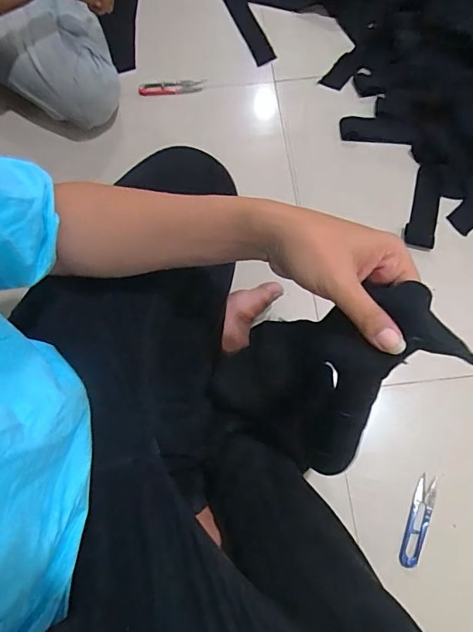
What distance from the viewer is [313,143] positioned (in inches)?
32.45

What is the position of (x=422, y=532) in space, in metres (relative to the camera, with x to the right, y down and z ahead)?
(0.250, 0.291, 0.595)

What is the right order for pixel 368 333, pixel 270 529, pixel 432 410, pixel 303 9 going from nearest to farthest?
pixel 368 333, pixel 270 529, pixel 432 410, pixel 303 9

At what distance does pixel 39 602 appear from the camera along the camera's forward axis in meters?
0.342

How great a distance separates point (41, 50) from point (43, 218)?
471 millimetres

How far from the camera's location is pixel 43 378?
1.265 ft

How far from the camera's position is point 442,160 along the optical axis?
802 mm

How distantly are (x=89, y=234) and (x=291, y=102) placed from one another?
22.58 inches

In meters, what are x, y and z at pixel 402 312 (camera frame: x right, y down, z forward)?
(0.131, -0.003, 0.347)

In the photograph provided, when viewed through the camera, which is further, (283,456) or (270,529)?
(283,456)

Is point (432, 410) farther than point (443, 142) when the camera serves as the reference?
No

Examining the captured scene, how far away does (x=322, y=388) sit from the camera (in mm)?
575

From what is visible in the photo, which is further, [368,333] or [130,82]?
[130,82]

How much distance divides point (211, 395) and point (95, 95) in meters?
0.520

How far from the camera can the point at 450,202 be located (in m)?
0.756

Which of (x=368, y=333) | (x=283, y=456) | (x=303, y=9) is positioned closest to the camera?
(x=368, y=333)

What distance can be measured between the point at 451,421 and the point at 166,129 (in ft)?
2.291

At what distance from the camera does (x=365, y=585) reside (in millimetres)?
408

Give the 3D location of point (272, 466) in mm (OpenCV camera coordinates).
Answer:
(42, 174, 510)

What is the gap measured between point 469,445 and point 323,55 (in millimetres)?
768

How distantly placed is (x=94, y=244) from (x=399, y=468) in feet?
1.673

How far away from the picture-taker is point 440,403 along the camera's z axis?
0.653 m

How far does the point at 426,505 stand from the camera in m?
0.608
